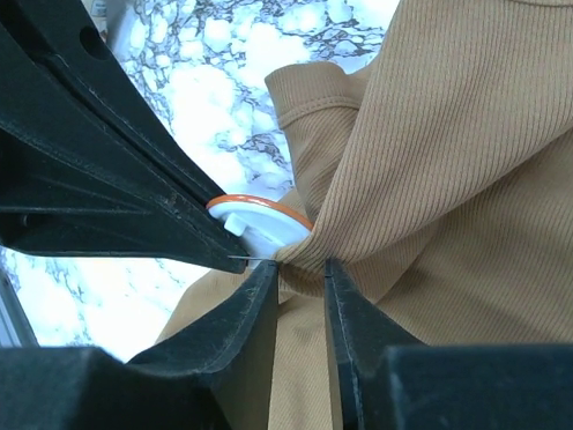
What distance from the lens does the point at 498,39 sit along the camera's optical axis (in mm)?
128

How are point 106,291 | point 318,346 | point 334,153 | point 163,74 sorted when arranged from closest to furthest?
point 334,153 → point 318,346 → point 163,74 → point 106,291

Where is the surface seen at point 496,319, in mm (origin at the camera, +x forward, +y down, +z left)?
(163, 39, -78)

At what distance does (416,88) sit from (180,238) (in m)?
0.087

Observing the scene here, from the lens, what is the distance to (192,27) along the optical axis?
0.358 meters

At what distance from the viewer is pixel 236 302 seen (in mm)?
106

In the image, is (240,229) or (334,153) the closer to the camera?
(240,229)

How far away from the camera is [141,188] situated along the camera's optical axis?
5.22 inches

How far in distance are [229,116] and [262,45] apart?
0.051 m

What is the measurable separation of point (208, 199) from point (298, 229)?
0.098ft

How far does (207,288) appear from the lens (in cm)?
26.9

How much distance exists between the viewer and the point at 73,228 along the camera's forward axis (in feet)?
0.519

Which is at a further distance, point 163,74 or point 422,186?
point 163,74

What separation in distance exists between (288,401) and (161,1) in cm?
34.7

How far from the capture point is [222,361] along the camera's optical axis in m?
0.073

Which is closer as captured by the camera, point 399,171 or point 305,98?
point 399,171

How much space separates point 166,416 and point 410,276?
0.506 ft

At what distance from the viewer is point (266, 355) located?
125 millimetres

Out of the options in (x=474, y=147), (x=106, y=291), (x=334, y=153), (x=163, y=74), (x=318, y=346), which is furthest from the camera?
(x=106, y=291)

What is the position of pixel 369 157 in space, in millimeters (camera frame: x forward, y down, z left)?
(133, -17, -24)

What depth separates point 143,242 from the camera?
156 mm

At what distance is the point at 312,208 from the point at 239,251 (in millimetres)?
36

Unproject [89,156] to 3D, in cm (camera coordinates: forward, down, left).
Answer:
(12.2, -1.5, 5.2)
